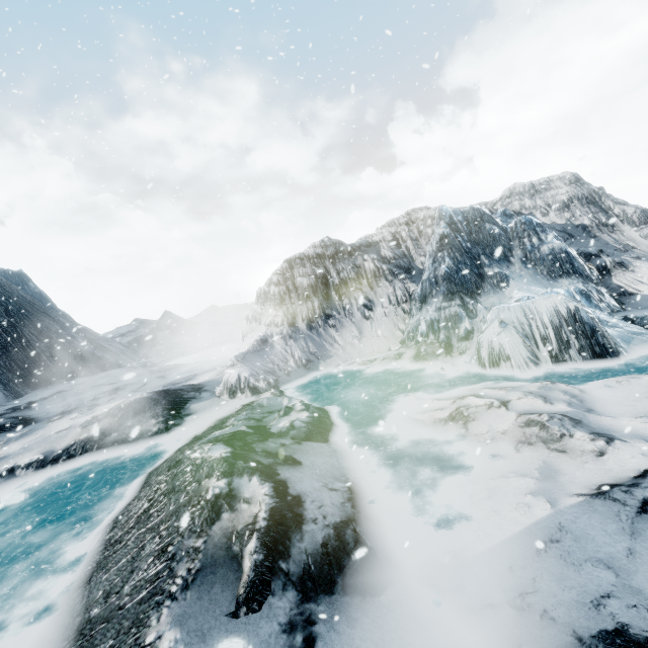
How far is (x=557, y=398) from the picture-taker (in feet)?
19.2

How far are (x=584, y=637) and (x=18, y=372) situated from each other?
95.7ft

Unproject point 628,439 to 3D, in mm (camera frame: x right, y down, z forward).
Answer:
(4127, 1572, 4395)

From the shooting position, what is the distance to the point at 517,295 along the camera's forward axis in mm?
10453

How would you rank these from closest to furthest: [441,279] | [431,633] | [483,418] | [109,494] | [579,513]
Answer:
[431,633] < [579,513] < [483,418] < [109,494] < [441,279]

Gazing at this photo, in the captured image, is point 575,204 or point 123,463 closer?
point 123,463

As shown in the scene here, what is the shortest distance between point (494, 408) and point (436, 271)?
8.32 m

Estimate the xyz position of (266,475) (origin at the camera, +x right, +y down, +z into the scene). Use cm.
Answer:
(-84, 221, 474)

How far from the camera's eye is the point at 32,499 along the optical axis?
7430 mm

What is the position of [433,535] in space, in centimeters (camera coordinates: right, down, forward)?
(132, 253, 388)

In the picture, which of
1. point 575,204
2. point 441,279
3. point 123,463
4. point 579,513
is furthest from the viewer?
point 575,204

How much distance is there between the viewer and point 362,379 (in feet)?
33.6

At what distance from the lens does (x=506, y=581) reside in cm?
310

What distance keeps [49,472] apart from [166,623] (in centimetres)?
774

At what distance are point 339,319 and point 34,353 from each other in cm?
2294

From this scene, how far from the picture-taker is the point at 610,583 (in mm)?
2750

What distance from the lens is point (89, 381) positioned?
20.0 metres

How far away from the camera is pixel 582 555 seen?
3045 mm

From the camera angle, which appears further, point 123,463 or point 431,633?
point 123,463

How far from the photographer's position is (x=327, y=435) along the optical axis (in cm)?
657

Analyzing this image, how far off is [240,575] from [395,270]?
13642 millimetres

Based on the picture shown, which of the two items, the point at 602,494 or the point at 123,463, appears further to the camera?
the point at 123,463

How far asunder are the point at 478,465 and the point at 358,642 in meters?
2.97
